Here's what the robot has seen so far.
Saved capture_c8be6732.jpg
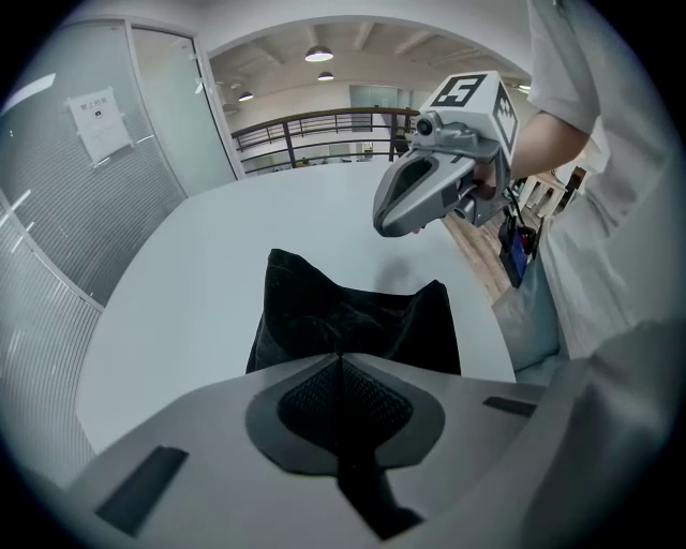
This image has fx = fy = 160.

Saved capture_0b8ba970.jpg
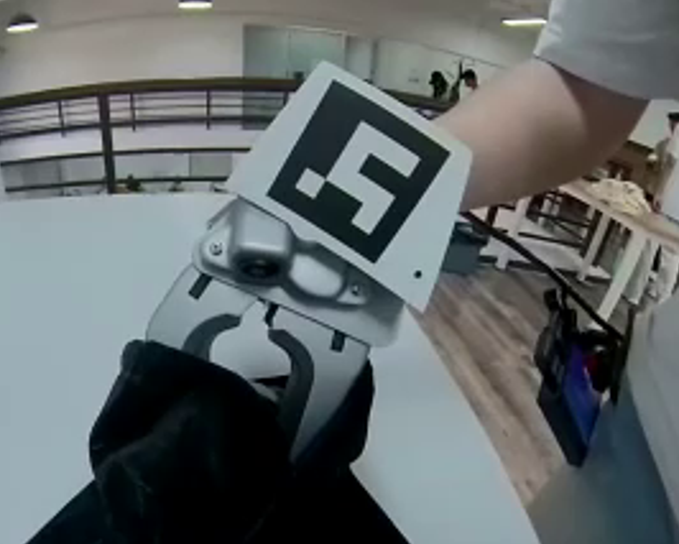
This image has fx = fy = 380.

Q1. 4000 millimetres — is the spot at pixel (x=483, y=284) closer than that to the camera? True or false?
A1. true

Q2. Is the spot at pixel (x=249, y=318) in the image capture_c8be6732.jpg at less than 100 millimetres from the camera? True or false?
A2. false

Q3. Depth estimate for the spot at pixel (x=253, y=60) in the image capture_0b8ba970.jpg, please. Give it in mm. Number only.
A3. 5260

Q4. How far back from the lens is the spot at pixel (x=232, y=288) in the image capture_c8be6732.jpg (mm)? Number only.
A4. 236

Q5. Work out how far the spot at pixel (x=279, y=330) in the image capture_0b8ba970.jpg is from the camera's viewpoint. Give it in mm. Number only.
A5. 186

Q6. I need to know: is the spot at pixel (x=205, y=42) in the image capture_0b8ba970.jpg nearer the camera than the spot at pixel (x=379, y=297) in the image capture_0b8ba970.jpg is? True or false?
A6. false

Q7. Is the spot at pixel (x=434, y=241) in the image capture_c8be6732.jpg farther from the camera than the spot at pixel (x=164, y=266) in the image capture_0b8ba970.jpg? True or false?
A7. false

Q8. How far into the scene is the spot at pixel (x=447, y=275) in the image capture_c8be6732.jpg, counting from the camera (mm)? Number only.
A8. 221

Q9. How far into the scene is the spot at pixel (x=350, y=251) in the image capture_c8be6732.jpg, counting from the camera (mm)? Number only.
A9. 265

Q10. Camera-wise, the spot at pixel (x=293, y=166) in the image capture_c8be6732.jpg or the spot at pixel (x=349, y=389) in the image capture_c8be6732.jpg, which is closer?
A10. spot at pixel (x=349, y=389) in the image capture_c8be6732.jpg

